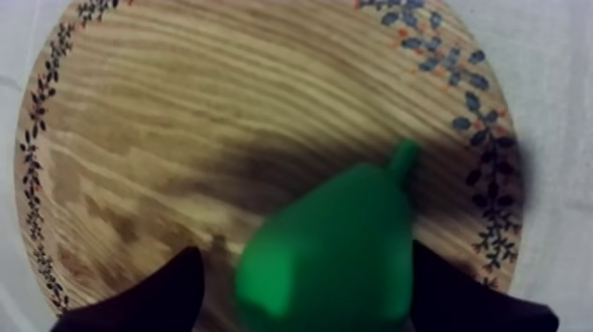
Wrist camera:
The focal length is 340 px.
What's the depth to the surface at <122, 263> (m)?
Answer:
0.196 metres.
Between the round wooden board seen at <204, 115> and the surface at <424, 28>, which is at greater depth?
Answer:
The round wooden board seen at <204, 115>.
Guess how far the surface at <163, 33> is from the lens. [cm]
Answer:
16.8 centimetres.
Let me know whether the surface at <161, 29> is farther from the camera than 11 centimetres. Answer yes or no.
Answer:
Yes.
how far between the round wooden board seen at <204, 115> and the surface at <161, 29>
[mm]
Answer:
57 millimetres.
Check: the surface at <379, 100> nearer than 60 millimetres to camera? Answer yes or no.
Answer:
No.
